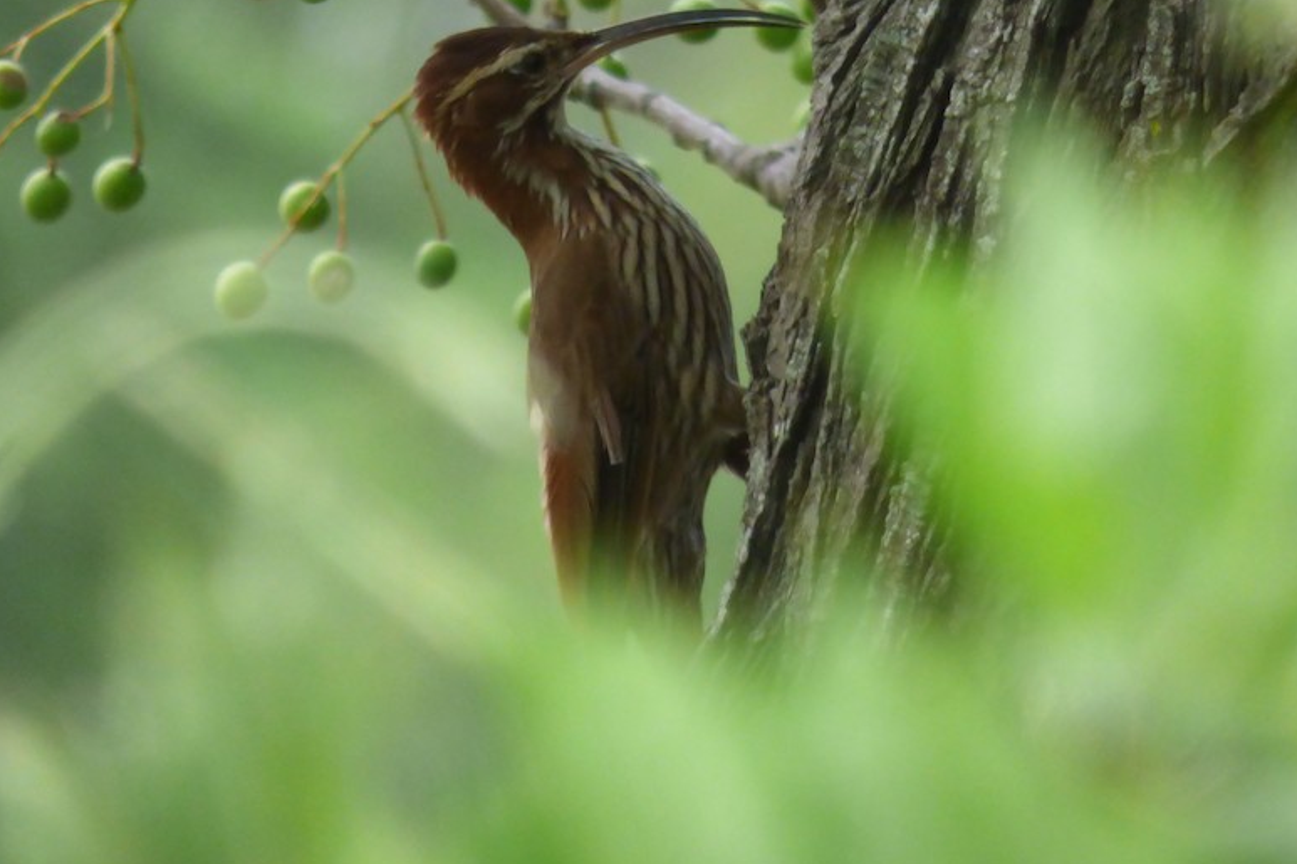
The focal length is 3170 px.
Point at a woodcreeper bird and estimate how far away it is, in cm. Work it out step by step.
Position in the image: (603, 304)
Edge pixels: (531, 32), (682, 618)
Span in pixels = √((682 − 531)² + (618 − 32)²) = 605 px
Physical span ≈ 18.4 cm
Depth = focal length × physical span / span in pixels = 3170 × 18.4 / 605 = 96.4 cm
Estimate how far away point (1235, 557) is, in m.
0.389
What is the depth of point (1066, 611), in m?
0.390
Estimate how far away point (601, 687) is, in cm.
38.8
